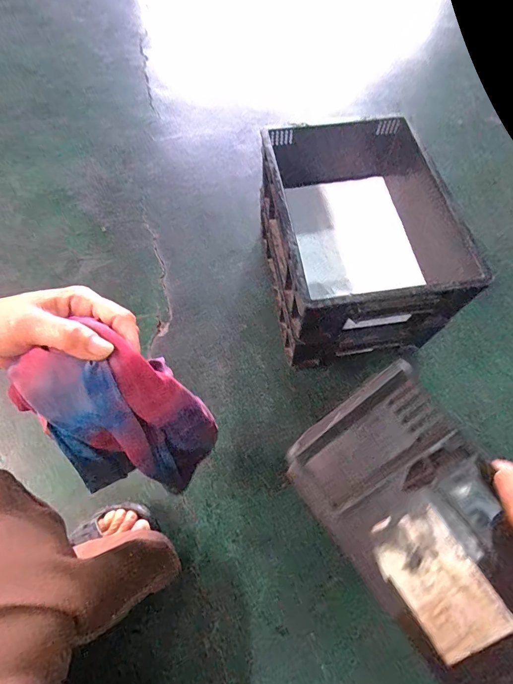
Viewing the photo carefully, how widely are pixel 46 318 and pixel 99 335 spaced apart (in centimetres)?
3.2

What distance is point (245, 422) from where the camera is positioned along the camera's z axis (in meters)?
0.596

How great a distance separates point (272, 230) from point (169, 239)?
263 mm

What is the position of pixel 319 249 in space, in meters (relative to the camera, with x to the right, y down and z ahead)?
(0.104, -0.154, 0.600)

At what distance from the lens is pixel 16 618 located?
0.165 m

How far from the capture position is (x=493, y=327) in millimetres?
630

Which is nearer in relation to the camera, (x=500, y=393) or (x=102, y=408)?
(x=102, y=408)

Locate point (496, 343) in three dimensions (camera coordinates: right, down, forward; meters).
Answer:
(0.416, 0.002, 0.626)

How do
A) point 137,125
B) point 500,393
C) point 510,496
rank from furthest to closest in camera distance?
point 137,125 > point 500,393 > point 510,496

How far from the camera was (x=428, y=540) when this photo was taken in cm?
23.9

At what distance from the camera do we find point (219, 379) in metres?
0.629

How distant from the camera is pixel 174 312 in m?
0.683

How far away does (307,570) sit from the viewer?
20.46 inches

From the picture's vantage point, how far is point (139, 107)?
910mm

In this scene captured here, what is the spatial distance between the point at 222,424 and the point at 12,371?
394 mm

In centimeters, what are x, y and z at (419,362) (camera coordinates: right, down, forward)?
(27.9, 3.5, 61.5)

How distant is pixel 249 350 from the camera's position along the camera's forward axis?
65.1cm

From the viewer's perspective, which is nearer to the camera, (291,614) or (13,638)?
(13,638)

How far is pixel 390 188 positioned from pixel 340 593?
26.20 inches

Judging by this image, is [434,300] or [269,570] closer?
[434,300]

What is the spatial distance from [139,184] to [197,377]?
0.479m

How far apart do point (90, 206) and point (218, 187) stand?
284 mm

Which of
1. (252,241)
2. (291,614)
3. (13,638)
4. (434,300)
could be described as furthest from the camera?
(252,241)
